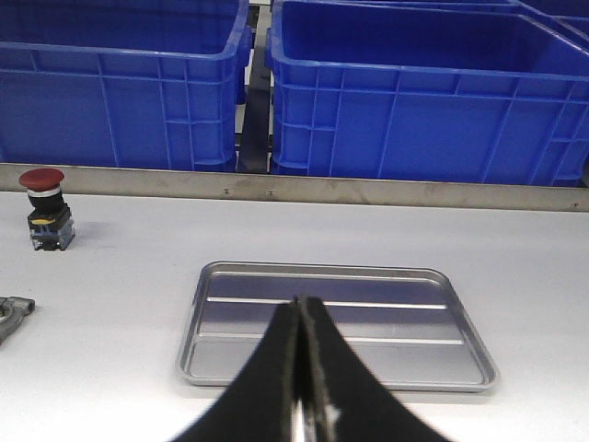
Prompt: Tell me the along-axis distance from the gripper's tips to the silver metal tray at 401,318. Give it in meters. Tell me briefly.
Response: Roughly 0.242 metres.

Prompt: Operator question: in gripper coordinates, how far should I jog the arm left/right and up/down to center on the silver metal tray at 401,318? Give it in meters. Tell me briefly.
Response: Move the gripper 0.091 metres right and 0.156 metres down.

